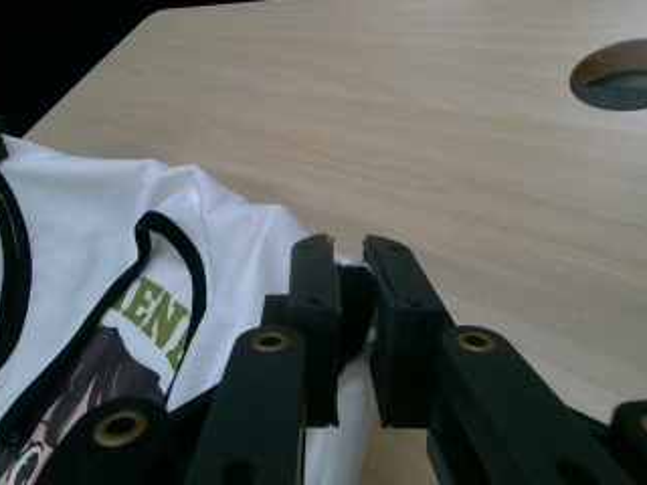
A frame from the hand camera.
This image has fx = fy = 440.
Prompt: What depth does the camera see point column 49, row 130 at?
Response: Approximately 47.8 centimeters.

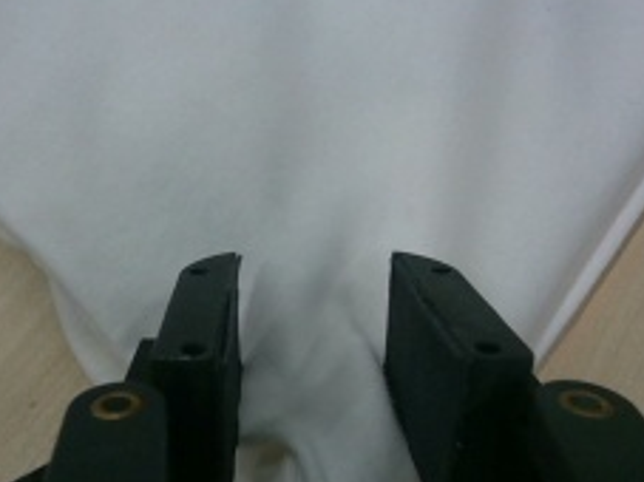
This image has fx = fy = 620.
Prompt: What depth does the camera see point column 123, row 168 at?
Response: Approximately 12.9 centimeters.

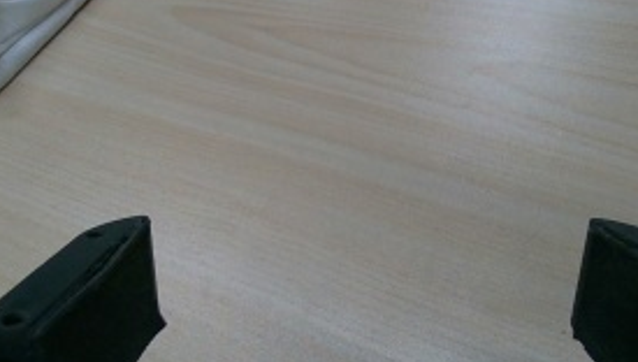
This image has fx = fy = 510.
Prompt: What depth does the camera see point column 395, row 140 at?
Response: Approximately 17.1 centimeters.

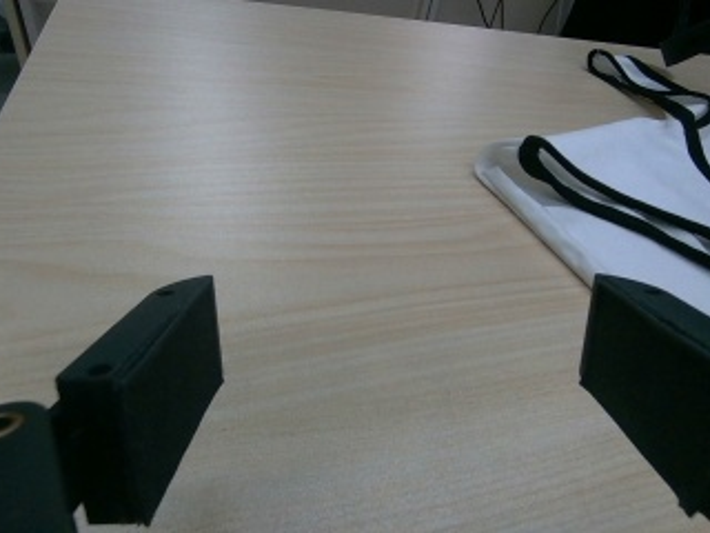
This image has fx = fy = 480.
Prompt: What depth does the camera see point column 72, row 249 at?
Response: Approximately 16.8 centimeters.

